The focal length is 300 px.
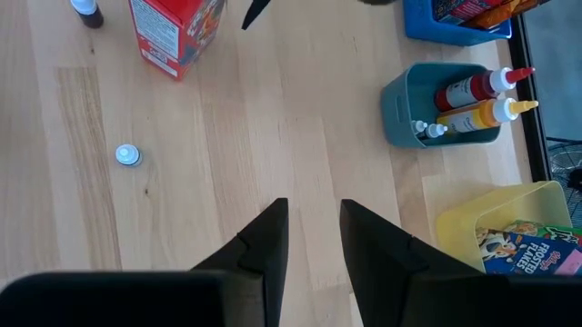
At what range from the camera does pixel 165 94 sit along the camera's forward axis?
0.997 feet

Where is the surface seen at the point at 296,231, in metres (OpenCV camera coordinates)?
(0.008, 0.080, 0.342)

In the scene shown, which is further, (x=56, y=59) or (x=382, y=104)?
(x=382, y=104)

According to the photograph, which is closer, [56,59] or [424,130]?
[56,59]

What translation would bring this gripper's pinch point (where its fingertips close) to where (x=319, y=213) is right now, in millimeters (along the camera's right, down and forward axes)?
(25, 43, 245)

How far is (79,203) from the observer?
27.0cm

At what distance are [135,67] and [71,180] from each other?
12.4 cm

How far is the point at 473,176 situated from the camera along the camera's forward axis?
44.9 centimetres

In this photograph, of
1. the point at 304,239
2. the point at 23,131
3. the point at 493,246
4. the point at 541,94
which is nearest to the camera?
the point at 23,131

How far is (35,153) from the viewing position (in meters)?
0.26

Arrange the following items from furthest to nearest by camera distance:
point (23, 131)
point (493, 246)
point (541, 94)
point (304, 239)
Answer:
1. point (541, 94)
2. point (493, 246)
3. point (304, 239)
4. point (23, 131)

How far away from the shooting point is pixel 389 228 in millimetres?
79

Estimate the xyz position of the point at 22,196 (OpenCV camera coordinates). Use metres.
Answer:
(-0.234, 0.030, 0.256)

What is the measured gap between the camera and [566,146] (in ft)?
5.08

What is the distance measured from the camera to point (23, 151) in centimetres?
25.9

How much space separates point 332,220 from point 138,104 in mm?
249

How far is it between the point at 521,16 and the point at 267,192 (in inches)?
20.73

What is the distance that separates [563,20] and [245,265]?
2935mm

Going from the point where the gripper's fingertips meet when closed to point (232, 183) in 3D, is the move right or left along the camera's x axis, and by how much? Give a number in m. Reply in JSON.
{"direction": "left", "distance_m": 0.073}

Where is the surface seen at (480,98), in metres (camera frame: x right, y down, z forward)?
(0.243, -0.081, 0.374)

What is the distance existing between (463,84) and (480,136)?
7.4cm

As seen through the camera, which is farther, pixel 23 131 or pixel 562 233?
pixel 562 233

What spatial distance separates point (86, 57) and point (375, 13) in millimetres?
355

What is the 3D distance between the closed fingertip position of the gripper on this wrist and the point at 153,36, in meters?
0.21

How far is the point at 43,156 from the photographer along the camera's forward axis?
0.864 ft

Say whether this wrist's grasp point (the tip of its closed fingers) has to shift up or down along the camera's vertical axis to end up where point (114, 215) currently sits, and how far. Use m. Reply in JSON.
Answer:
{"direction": "down", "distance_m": 0.033}

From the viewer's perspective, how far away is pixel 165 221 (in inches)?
11.59
